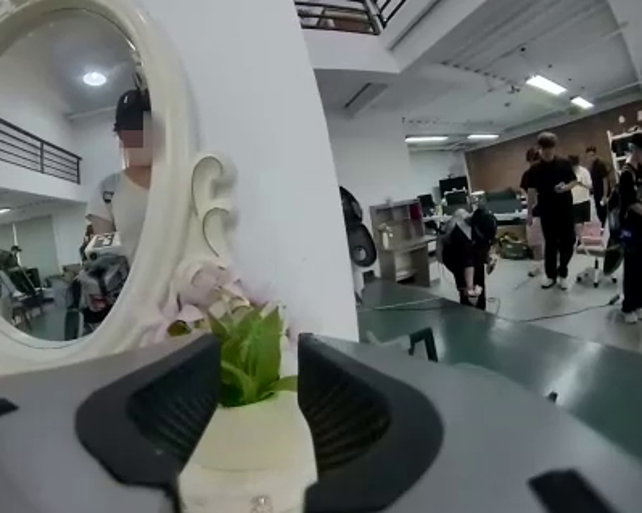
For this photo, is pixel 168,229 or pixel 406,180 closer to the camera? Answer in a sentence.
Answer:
Pixel 168,229 is closest.
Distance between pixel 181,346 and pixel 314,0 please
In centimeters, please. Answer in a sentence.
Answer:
It comes to 315.4 cm.
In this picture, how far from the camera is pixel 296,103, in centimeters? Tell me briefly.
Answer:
Estimated at 32.1 cm.
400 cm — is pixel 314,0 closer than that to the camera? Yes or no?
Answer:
yes
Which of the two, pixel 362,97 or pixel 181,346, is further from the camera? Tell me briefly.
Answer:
Looks like pixel 362,97.
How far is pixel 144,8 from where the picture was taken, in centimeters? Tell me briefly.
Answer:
Around 17.4 cm.
